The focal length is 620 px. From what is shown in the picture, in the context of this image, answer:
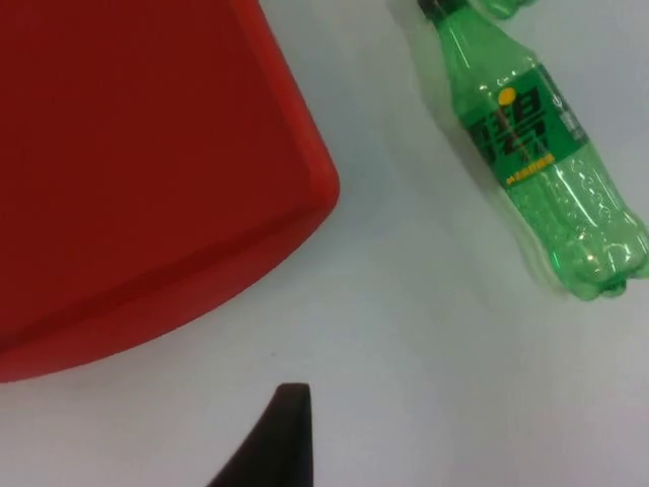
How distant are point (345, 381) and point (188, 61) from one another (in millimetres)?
215

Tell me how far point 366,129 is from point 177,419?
216 millimetres

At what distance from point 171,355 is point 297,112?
0.165 m

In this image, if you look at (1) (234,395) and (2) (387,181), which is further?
(2) (387,181)

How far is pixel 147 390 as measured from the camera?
1.112 feet

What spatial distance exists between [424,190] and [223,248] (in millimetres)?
144

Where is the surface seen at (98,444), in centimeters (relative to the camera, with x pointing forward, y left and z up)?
(32.6, 11.9, -9.9)

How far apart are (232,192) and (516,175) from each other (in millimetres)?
183

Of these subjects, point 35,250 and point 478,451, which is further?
point 478,451

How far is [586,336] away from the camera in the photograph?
0.443m

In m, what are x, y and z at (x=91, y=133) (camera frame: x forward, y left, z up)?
(0.350, 0.132, 0.068)

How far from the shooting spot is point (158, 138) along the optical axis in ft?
1.188

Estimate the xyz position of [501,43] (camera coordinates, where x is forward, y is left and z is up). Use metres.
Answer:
(0.398, -0.110, 0.134)

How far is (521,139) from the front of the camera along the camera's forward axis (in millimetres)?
395

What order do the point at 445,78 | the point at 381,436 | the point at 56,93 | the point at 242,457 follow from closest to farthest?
the point at 242,457, the point at 56,93, the point at 381,436, the point at 445,78

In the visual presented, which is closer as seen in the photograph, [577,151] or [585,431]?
[577,151]

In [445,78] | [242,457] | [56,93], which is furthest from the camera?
[445,78]

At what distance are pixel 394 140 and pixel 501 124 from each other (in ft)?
0.226

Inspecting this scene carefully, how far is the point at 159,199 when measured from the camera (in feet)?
1.167

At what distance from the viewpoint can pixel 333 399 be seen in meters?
0.373

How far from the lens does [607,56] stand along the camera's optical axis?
1.636ft

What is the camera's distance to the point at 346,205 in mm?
399

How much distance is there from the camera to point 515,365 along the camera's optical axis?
420 mm
